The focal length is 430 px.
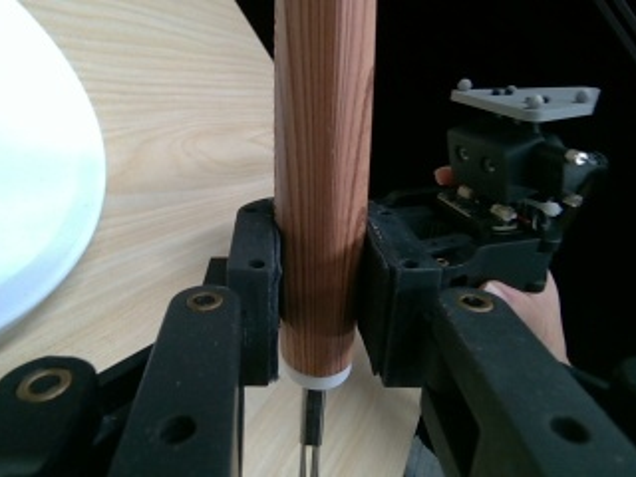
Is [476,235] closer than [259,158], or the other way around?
[476,235]

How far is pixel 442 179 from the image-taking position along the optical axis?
24.6 centimetres

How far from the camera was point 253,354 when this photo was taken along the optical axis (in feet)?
0.279

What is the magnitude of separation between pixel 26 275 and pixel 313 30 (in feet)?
0.430

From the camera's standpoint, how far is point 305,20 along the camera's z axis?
0.078 metres

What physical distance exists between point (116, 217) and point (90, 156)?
0.031 meters

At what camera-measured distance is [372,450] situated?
276mm

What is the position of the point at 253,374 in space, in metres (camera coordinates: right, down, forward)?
(-0.013, 0.027, 0.086)

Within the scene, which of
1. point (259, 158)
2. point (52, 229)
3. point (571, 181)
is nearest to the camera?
point (52, 229)

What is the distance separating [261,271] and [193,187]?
19.3 cm

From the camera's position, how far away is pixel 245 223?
0.100 metres

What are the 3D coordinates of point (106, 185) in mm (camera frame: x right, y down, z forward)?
(-105, -26, 205)

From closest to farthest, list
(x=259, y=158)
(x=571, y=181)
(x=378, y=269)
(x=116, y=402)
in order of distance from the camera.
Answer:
(x=116, y=402) < (x=378, y=269) < (x=571, y=181) < (x=259, y=158)

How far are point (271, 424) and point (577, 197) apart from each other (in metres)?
0.179

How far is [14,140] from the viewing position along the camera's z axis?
163 millimetres

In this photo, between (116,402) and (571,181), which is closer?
(116,402)

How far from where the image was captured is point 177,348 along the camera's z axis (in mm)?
62

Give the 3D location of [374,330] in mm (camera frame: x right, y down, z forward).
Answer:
(12, 19, 92)

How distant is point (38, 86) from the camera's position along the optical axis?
185mm

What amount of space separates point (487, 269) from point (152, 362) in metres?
0.165

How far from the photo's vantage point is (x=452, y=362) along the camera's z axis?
70 millimetres

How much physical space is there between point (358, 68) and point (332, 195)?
0.082ft

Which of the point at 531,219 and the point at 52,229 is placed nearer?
the point at 52,229
